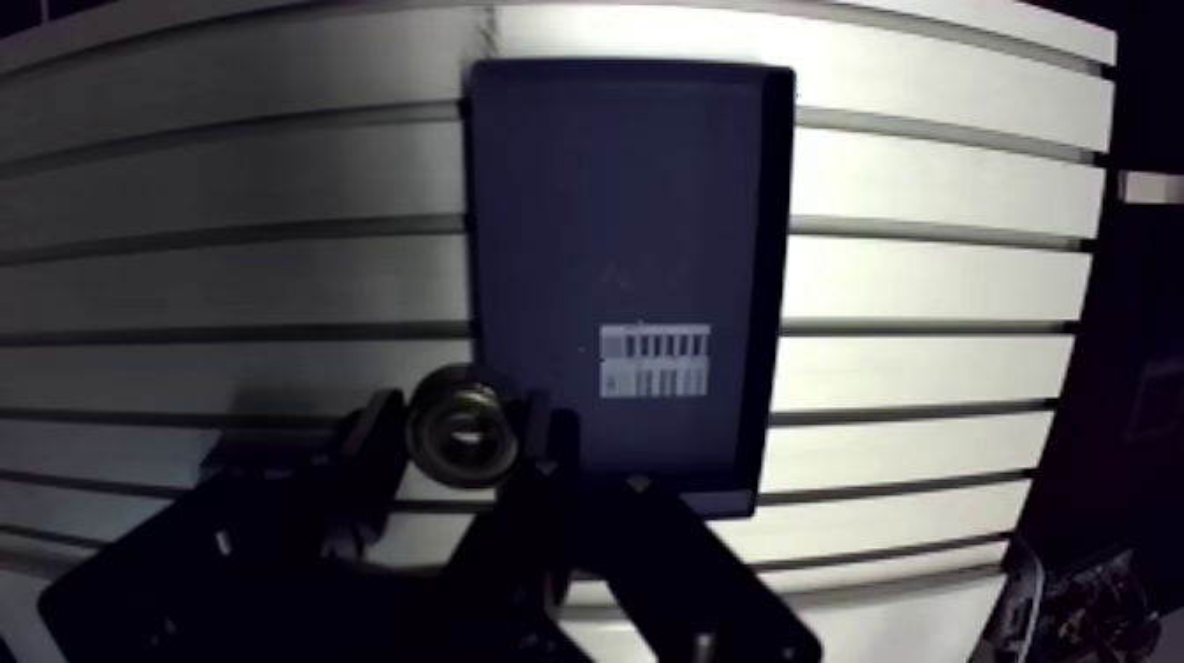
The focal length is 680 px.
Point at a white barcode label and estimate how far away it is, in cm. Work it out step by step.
Position in the image: (656, 362)
Edge pixels: (601, 361), (709, 361)
Size in the image = 709 − 601 = 108 px
True size ≈ 5.0 cm
Distance = focal length × true size ÷ size in the image = 680 × 5.0 ÷ 108 = 31.5 cm
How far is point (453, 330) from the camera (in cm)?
31.6
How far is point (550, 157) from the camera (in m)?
0.274
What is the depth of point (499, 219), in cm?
28.2
